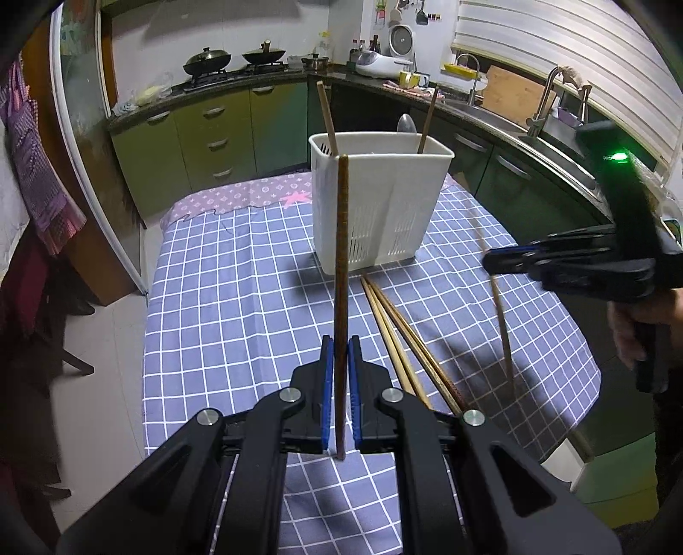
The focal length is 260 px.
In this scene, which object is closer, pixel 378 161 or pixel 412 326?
pixel 378 161

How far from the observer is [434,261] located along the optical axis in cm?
35.6

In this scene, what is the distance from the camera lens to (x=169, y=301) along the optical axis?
0.288 metres

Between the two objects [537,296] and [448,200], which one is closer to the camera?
[537,296]

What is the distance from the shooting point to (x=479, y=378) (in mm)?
249

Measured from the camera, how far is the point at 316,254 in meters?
0.354

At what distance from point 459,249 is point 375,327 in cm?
20.3

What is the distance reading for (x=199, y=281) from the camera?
31.3 cm

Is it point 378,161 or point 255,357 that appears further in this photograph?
point 255,357

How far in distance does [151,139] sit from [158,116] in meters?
0.144

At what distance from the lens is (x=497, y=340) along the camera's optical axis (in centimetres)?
28.1

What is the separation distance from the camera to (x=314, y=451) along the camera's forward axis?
6.6 centimetres

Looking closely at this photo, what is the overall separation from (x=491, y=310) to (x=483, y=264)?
140 mm

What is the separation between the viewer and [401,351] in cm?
26.7

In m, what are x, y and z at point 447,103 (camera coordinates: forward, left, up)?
(0.870, -0.467, 0.757)

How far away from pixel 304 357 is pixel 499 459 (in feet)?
0.749

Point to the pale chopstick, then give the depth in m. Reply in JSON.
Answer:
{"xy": [502, 316], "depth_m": 0.302}

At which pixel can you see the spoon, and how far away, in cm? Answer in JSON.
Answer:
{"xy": [406, 124], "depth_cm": 26.2}

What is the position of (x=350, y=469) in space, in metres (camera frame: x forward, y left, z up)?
(0.189, -0.011, -0.168)
